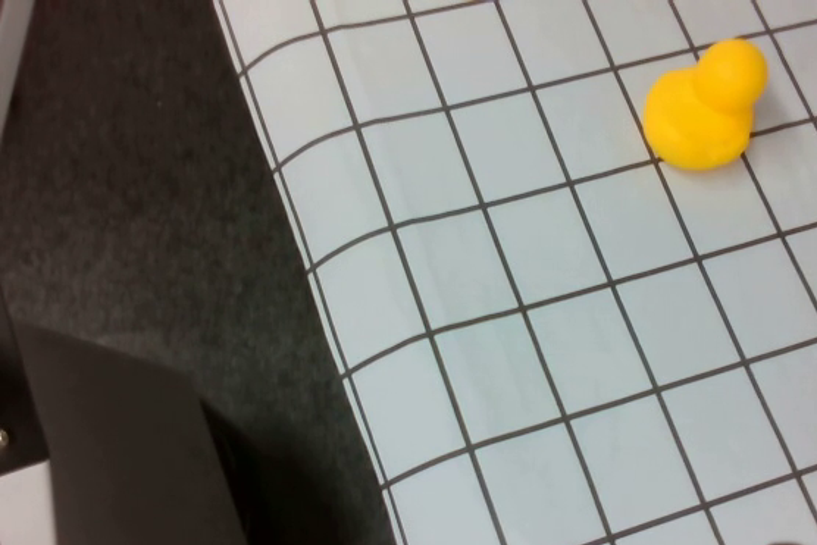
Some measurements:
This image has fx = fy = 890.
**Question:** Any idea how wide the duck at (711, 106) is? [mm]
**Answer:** 44 millimetres

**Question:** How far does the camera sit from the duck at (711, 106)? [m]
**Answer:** 0.375 metres

